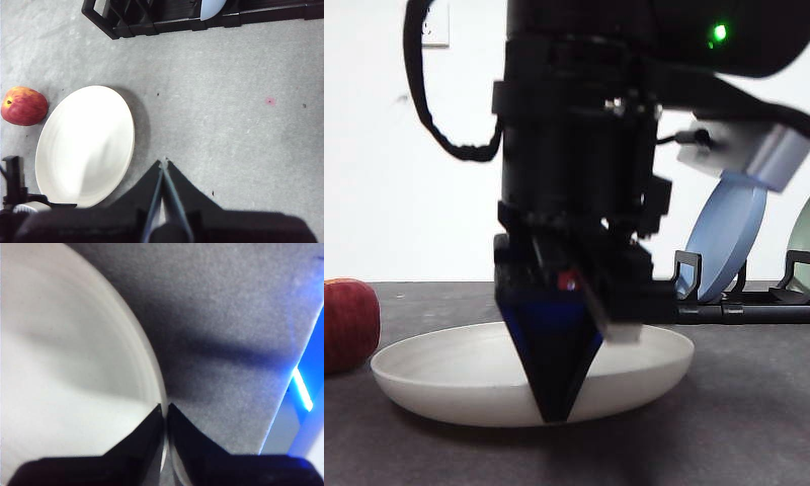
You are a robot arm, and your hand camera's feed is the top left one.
the apple at pixel (22, 105) left or right of hand - Left
lateral correction for the plate at pixel (86, 144) - Left
the plate at pixel (86, 144) forward separation from the gripper tips along the approach axis - 9.7 inches
forward reach from the gripper tips to the rack at pixel (167, 18) - 11.7 inches
